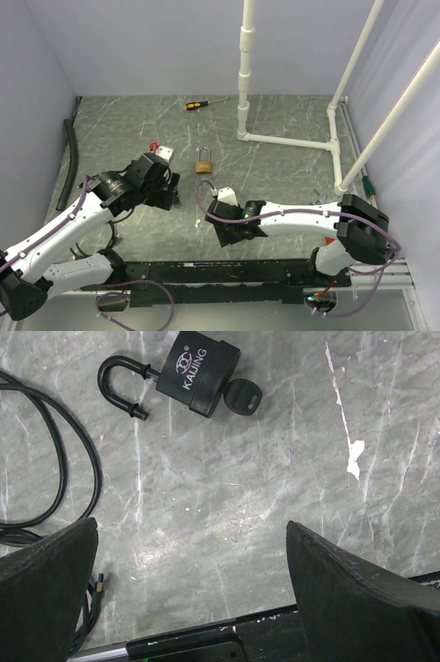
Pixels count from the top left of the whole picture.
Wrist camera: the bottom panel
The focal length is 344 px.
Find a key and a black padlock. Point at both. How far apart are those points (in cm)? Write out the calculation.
Key: pixel (240, 398), depth ≈ 26.5 cm
Black padlock: pixel (199, 371), depth ≈ 25.7 cm
Gap in the image plane ≈ 3.7 cm
Depth gap = 26.5 - 25.7 = 0.8 cm
Straight-line distance = √(gap in the image plane² + depth gap²) = √(3.7² + 0.8²) = 3.8 cm
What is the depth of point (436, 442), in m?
0.278
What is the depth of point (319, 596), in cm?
10.4
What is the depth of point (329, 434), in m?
0.285
